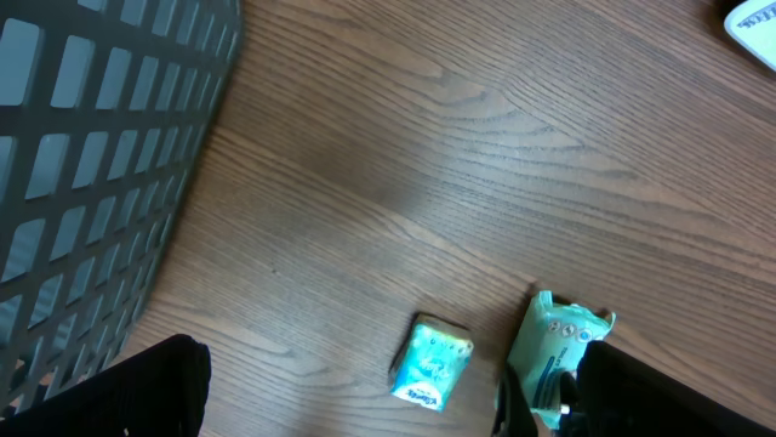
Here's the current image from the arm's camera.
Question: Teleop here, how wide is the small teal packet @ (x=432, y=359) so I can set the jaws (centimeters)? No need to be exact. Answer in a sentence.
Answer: The small teal packet @ (x=432, y=359) is approximately 5cm in width.

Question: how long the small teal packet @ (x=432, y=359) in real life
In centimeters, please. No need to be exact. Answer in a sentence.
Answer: The overall length of the small teal packet @ (x=432, y=359) works out to 8cm.

